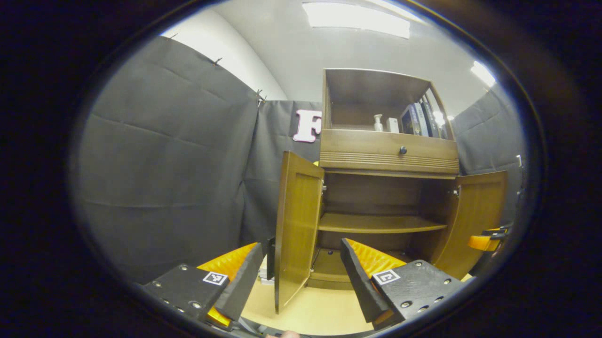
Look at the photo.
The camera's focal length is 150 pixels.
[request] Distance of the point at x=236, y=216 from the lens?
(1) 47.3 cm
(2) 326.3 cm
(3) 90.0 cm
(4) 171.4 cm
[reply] 3
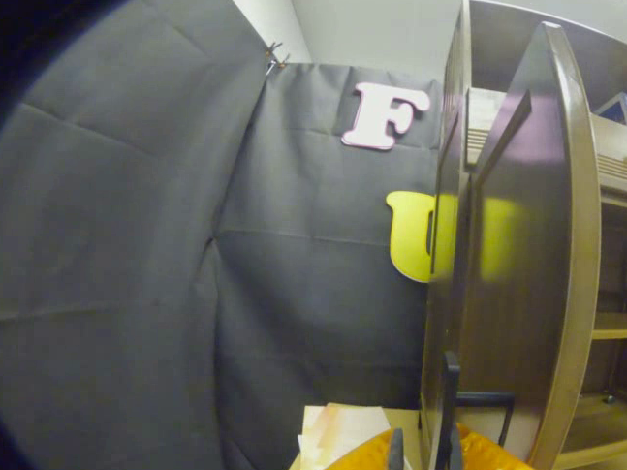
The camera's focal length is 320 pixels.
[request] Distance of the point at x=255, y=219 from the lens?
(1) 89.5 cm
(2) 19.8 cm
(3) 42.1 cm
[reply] 1
